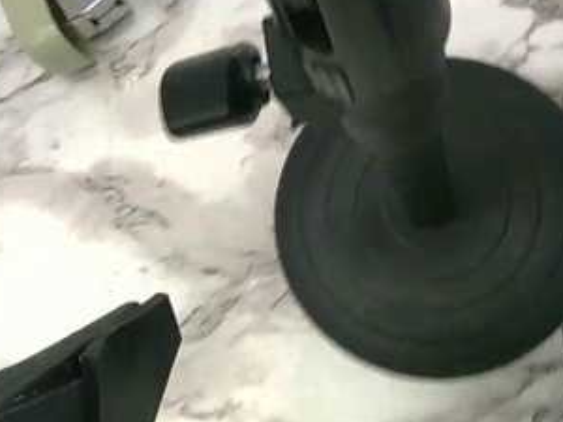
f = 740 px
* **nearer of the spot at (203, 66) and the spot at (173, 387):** The spot at (203, 66).
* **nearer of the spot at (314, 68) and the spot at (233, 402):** The spot at (314, 68).
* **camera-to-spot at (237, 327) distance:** 26.8 centimetres.
